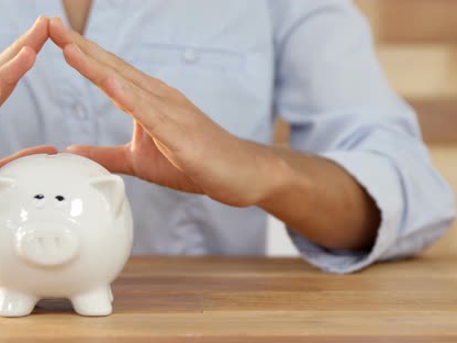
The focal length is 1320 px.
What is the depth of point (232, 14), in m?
1.374
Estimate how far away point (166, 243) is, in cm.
137.9
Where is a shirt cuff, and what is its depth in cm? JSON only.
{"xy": [385, 201], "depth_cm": 120.2}
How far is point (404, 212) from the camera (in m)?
1.234
